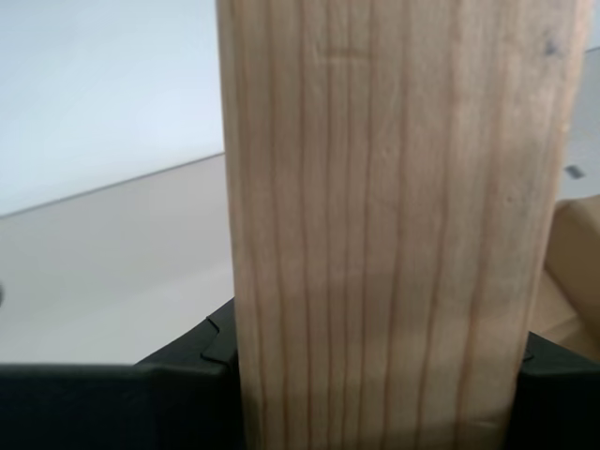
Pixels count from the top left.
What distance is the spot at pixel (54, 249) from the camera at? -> That's 46.1 cm.
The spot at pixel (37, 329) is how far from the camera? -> Roughly 41.8 cm from the viewpoint.
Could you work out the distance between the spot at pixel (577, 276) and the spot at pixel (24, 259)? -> They're about 70.2 cm apart.
